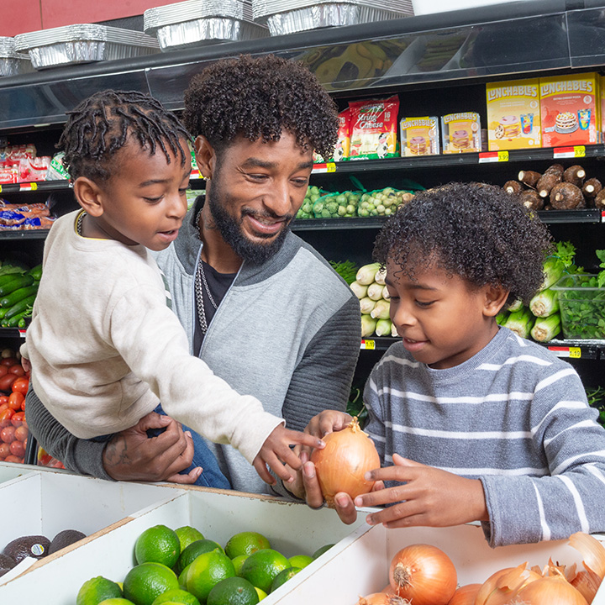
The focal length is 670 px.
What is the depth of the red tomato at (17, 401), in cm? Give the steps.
Edge pixels: (16, 391), (16, 411)
Physical size: about 11.5 cm
Size in pixels = 411 - 391 = 20 px
Distance = focal length * physical size / size in pixels = 670 * 11.5 / 20 = 385.2 cm
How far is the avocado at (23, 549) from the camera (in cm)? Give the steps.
Edge pixels: (2, 553), (50, 542)
Physical size: about 9.3 cm
Size in pixels = sqrt((50 - 2)^2 + (553 - 542)^2) = 49 px
Distance = focal length * physical size / size in pixels = 670 * 9.3 / 49 = 127.2 cm
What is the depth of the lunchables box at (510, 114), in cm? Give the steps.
Edge pixels: (513, 80), (513, 149)
Physical size: about 29.2 cm
Size in pixels = 149 - 80 = 69 px
Distance = focal length * physical size / size in pixels = 670 * 29.2 / 69 = 283.5 cm
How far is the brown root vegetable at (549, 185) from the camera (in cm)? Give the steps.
Edge pixels: (560, 168), (538, 194)
Physical size: about 14.7 cm
Size in pixels = sqrt((560 - 538)^2 + (194 - 168)^2) = 34 px
Distance = focal length * physical size / size in pixels = 670 * 14.7 / 34 = 289.7 cm
